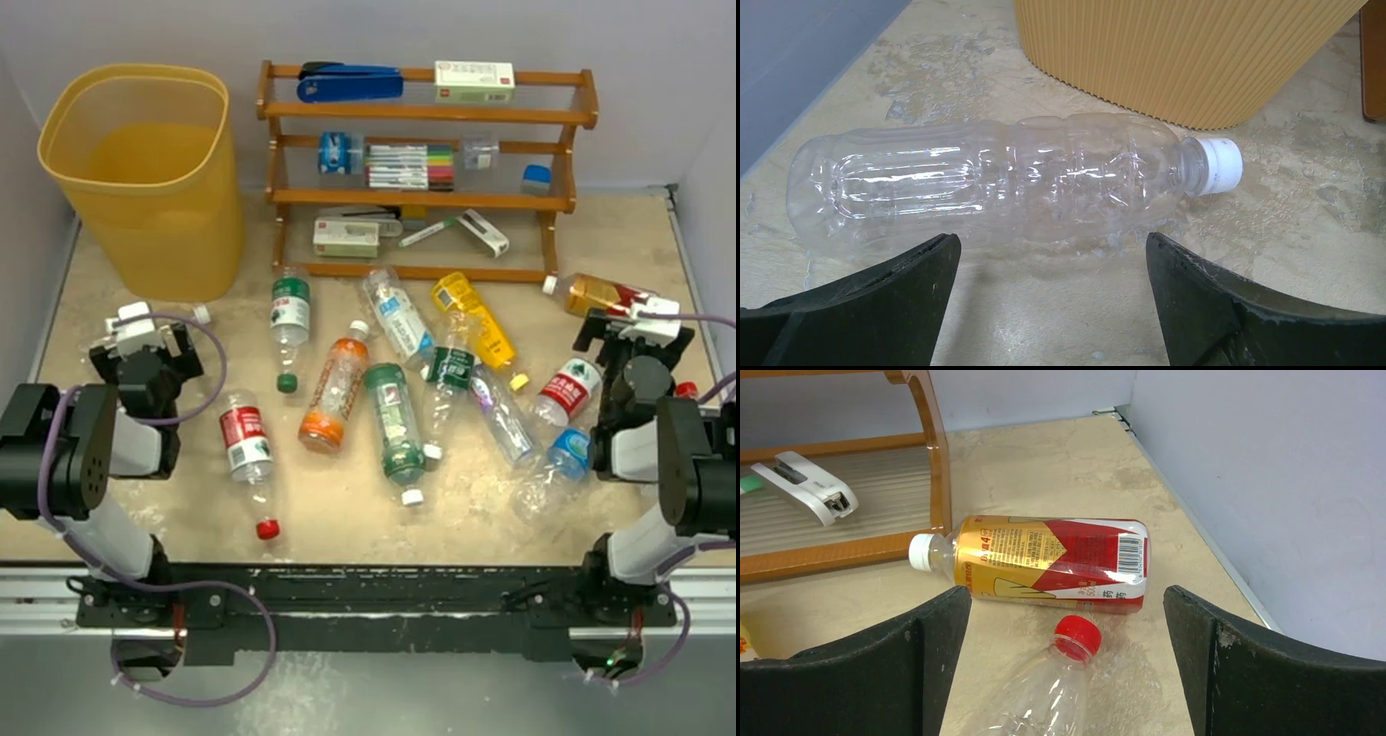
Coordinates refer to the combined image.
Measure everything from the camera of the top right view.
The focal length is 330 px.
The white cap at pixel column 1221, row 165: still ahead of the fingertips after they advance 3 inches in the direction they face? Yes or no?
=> no
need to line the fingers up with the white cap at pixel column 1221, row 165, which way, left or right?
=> right
